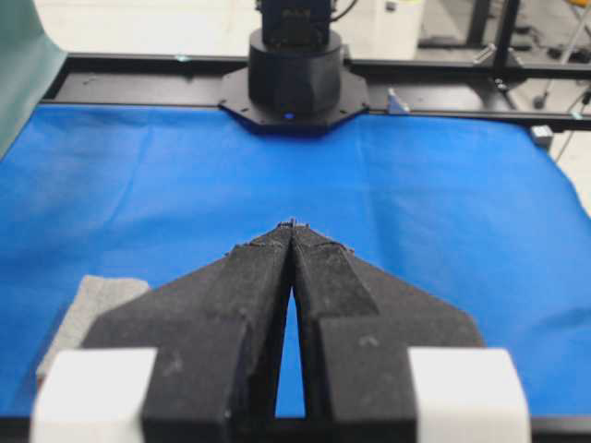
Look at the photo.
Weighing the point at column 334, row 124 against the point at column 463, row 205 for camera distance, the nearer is the point at column 463, row 205.
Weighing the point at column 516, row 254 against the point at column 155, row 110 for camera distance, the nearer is the point at column 516, row 254.
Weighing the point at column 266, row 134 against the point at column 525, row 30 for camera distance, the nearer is the point at column 266, row 134.
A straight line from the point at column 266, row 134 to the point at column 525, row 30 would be 105.7 inches long.
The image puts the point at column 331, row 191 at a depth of 26.3 inches.
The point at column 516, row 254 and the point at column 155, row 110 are 19.6 inches apart.
